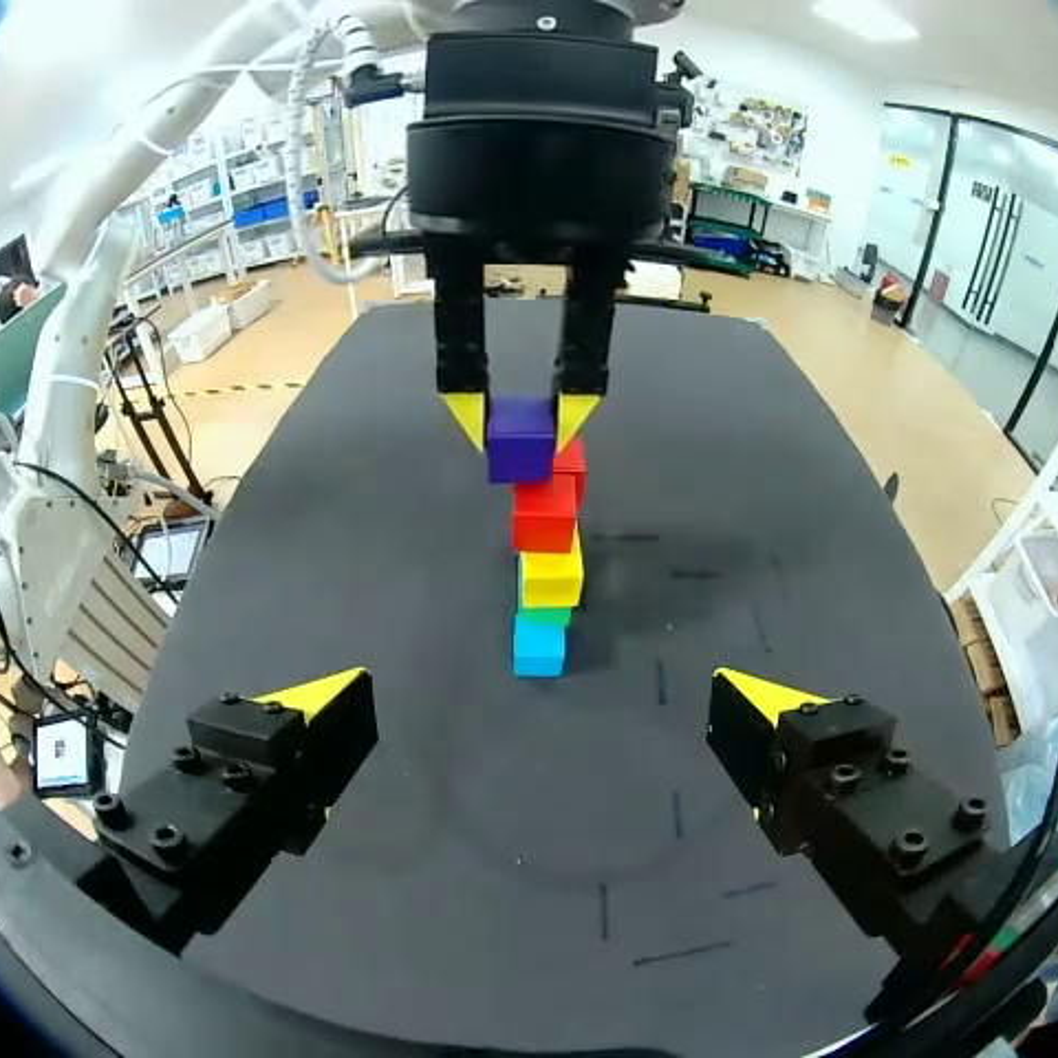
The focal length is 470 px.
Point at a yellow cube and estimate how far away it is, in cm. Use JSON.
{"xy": [552, 578], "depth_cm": 23.5}
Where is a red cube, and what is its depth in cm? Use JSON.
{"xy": [547, 508], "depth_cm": 22.6}
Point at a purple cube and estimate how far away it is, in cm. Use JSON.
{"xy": [523, 419], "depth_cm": 20.8}
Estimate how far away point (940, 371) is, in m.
2.73
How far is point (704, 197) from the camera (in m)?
3.42
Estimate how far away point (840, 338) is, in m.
2.78
